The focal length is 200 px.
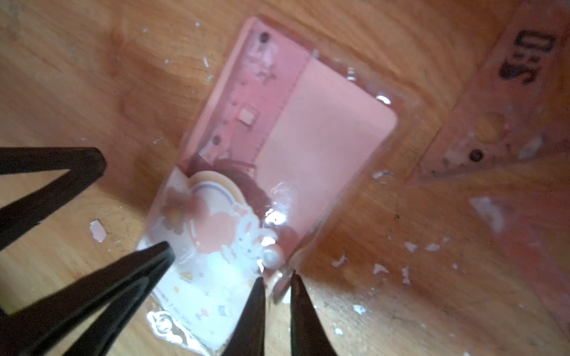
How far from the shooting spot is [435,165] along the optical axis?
0.082 m

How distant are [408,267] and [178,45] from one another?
0.511 ft

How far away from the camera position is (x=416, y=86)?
0.264ft

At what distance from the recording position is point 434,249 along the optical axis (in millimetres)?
87

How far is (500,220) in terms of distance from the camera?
79mm

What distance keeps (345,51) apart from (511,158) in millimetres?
74

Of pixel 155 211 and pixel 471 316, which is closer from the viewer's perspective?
pixel 471 316

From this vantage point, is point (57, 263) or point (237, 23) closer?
point (237, 23)

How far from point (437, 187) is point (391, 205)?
1.9 centimetres

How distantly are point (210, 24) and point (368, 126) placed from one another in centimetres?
9.1

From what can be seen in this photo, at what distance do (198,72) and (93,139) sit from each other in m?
0.095

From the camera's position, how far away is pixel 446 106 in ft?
0.258

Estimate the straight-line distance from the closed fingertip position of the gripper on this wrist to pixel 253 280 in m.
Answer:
0.021

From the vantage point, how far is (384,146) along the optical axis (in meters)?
0.087

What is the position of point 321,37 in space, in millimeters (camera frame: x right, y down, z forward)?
(19, -56, 88)

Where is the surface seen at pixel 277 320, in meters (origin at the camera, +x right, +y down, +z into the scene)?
(-0.001, 0.079, 0.114)

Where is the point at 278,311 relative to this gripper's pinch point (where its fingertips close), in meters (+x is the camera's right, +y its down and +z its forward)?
(0.000, 0.022, 0.018)

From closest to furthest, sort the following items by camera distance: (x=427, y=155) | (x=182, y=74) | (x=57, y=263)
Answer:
(x=427, y=155)
(x=182, y=74)
(x=57, y=263)

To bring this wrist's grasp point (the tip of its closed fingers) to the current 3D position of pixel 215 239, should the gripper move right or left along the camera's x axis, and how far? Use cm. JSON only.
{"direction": "left", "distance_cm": 3.6}

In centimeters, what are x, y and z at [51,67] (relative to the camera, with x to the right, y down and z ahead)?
(-16.0, -6.9, 14.0)

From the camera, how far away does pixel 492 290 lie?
0.083 meters

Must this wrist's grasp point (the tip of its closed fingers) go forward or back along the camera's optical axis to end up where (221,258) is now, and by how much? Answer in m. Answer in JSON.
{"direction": "forward", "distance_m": 0.018}

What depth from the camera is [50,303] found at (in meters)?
0.068

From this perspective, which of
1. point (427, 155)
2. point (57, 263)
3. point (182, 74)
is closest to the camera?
point (427, 155)

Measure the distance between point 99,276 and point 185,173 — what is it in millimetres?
57

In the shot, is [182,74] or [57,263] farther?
[57,263]

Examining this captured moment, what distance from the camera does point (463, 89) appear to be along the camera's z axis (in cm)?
7.6
